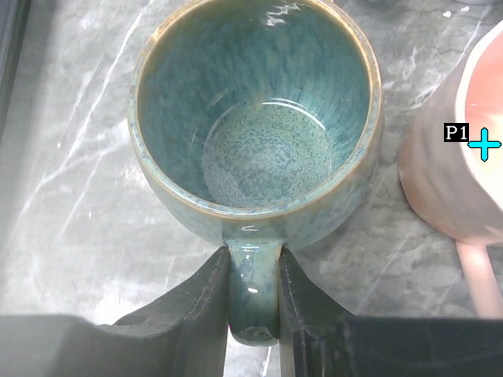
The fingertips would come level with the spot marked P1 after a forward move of 7.7 cm.
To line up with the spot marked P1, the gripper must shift right.
